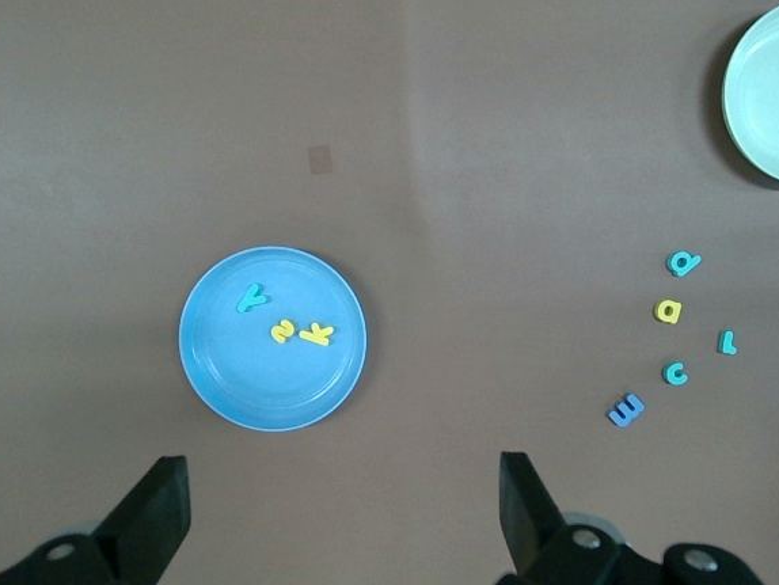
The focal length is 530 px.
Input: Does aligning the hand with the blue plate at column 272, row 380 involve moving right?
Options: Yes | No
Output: No
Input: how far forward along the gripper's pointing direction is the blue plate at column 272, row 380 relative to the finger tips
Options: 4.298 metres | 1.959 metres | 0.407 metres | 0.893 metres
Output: 0.407 metres
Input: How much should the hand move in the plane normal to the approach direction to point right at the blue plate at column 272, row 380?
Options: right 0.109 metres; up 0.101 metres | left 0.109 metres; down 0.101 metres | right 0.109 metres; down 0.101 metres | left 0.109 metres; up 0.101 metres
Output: left 0.109 metres; down 0.101 metres
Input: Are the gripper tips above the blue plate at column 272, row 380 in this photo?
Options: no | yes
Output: no
